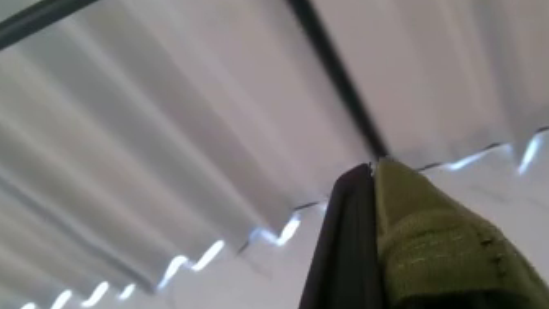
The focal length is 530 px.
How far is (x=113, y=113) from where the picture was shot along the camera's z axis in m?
1.482

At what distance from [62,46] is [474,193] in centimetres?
115.7

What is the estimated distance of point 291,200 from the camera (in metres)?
1.749

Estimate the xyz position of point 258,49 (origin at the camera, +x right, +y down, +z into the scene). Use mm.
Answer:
(-30, -253, 1320)

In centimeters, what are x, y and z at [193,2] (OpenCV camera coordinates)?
(-17.6, -34.3, 125.6)

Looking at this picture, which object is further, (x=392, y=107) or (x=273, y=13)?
(x=392, y=107)

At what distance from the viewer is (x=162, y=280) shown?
191.8cm

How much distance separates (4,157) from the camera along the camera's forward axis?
5.190 feet

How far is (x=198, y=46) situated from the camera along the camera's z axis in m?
1.349

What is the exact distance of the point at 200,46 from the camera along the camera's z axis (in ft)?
4.423

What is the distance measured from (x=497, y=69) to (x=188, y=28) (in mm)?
770

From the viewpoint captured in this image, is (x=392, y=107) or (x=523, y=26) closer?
(x=523, y=26)

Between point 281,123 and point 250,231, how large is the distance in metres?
0.467

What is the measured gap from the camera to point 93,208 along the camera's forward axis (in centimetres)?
172.6

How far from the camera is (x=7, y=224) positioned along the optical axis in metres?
1.776

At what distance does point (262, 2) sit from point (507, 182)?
0.839 meters

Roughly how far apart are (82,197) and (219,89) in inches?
23.41

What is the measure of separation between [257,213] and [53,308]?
1.020 meters

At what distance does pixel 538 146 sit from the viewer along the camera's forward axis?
4.828ft

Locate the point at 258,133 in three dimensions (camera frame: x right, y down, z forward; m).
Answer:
(-0.036, -0.059, 1.548)
